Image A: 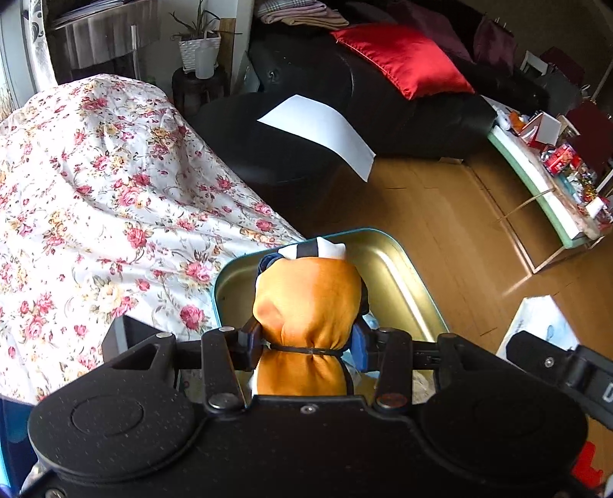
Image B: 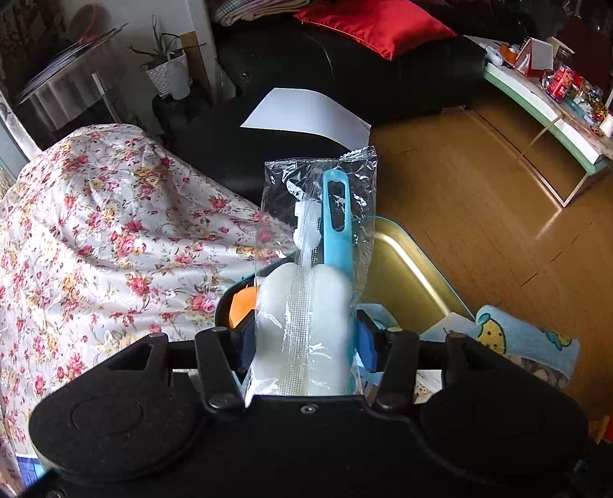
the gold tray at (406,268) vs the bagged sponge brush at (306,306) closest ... the bagged sponge brush
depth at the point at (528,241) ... 673 mm
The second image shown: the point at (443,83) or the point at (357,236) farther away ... the point at (443,83)
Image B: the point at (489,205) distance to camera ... 743 mm
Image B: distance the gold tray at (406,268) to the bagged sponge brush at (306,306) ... 175 mm
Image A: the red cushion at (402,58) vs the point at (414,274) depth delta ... 434 mm
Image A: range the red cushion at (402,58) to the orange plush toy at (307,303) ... 902 mm
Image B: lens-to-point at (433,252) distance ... 674 mm
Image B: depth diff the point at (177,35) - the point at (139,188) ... 313 mm
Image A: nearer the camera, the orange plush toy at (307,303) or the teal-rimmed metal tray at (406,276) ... the orange plush toy
